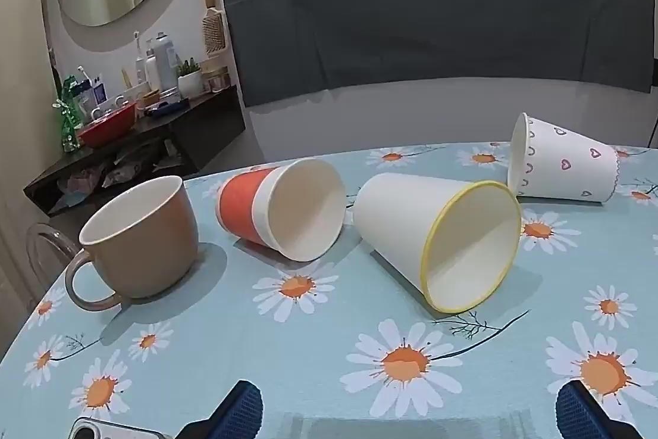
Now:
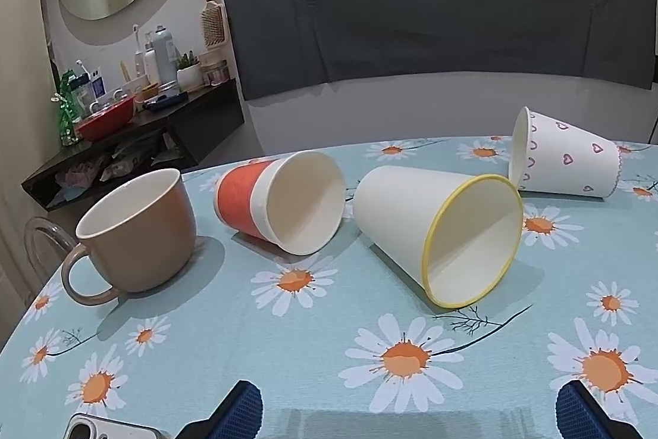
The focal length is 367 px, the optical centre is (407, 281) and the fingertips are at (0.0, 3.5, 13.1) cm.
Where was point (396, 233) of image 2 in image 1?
[396, 239]
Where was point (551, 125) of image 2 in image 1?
[549, 131]
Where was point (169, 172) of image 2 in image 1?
[171, 179]
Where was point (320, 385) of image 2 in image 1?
[321, 390]
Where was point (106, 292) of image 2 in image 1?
[110, 298]
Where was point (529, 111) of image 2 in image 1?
[528, 117]
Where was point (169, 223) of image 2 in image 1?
[172, 229]
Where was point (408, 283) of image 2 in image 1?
[408, 289]
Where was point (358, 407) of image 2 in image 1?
[359, 411]
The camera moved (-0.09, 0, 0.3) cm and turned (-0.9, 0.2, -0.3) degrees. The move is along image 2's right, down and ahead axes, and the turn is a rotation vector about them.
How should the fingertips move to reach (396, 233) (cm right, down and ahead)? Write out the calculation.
In image 1: (396, 239)
Lens distortion: small
Corrected for the turn = (396, 239) rotated by (0.9, -0.2, 0.3) degrees = (395, 233)
Shift in x = 395 - 396 = -1 px, too small to triangulate
Depth ≈ 19.0 cm
Right of the camera = (x - centre x) × depth / focal length = (396 - 407) × 19.0 / 367 = -0.6 cm
Down from the camera = (y - centre y) × depth / focal length = (233 - 281) × 19.0 / 367 = -2.5 cm
From the fingertips = (right, down, depth) - fingertips = (-0.6, -2.5, 19.0) - (0.0, 3.5, 13.1) = (-0.6, -6.0, 5.9) cm
If I closed now, would that point be between the fingertips? no
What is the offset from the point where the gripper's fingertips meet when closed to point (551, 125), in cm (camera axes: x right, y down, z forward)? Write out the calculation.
In image 1: (549, 131)
Lens distortion: too large to triangulate
Depth ≈ 26.3 cm
Right of the camera ≈ 11.8 cm
Down from the camera ≈ -12.7 cm
From the fingertips = (right, down, depth) - fingertips = (11.8, -12.7, 26.3) - (0.0, 3.5, 13.1) = (11.8, -16.2, 13.2) cm
If I closed now, would that point be between the fingertips? no
